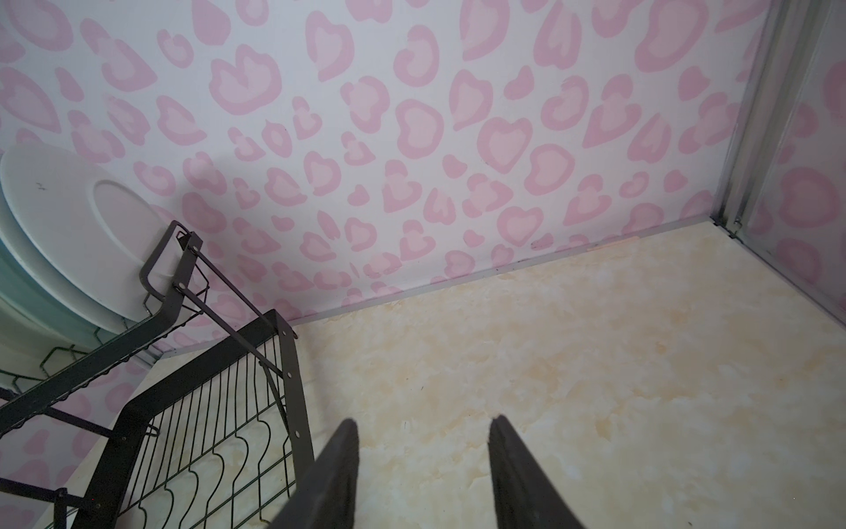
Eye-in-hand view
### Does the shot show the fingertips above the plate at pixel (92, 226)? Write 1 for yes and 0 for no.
0.

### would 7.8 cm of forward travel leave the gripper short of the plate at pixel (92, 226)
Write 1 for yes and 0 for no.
1

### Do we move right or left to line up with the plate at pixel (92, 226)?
Left, no doubt.

